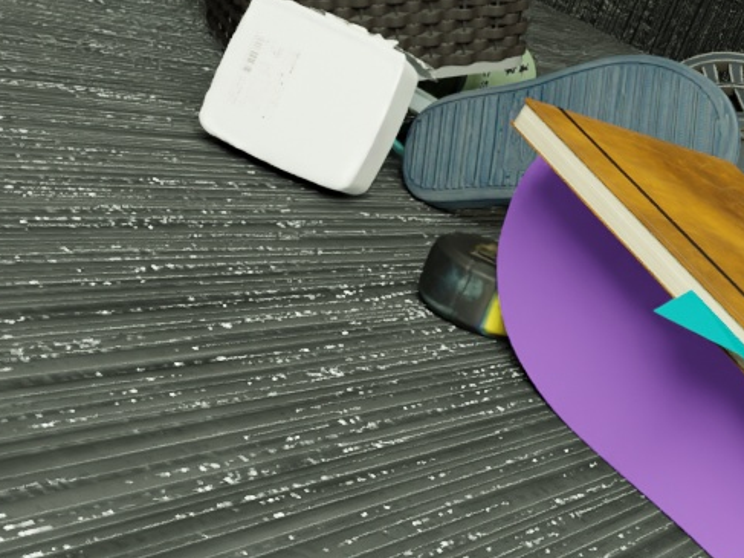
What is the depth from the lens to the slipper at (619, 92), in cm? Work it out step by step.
Edges: (399, 164), (730, 102)
Real size parallel to the image plane ≈ 21.8 cm
Size in pixels = √((730 − 399)² + (164 − 102)²) = 337 px
Focal length ≈ 1400 px
Distance = focal length × real size / size in pixels = 1400 × 21.8 / 337 = 90.6 cm
